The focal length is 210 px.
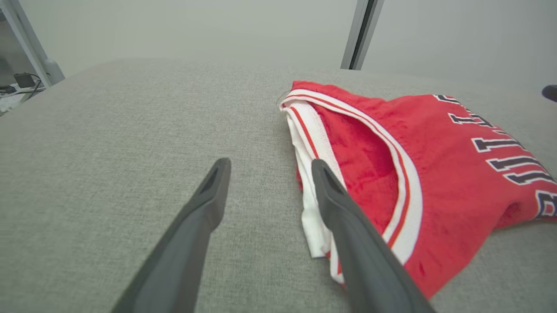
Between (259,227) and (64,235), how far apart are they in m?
0.13

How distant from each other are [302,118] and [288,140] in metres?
0.03

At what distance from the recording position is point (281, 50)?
2.174 feet

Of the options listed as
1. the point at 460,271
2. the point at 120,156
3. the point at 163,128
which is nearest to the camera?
the point at 460,271

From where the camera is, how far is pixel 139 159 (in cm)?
18.4

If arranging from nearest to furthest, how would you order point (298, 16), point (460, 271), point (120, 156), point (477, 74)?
point (460, 271) < point (120, 156) < point (298, 16) < point (477, 74)

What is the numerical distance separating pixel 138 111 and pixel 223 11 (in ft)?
1.62

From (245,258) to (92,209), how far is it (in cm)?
11.7

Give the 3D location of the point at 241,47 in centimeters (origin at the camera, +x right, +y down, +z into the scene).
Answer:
(-11.5, -31.7, 66.0)

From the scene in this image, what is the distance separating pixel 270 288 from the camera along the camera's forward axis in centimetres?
12.1

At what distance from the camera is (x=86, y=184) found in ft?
0.53

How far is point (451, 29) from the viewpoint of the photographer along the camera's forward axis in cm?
61.4

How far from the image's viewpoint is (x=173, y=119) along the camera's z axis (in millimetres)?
229

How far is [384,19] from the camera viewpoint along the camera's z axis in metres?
0.61

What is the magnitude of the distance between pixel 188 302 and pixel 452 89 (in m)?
0.43

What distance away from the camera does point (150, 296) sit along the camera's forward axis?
52 mm

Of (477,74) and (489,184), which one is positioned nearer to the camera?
(489,184)

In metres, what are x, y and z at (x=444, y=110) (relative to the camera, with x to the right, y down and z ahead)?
(0.154, -0.036, 0.195)

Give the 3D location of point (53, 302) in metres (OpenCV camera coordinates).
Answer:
(-0.125, 0.086, 0.108)

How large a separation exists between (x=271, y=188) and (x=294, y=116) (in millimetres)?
64

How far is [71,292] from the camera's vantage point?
0.368 ft

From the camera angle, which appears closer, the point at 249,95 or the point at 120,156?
the point at 120,156

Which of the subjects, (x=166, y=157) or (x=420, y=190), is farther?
(x=166, y=157)
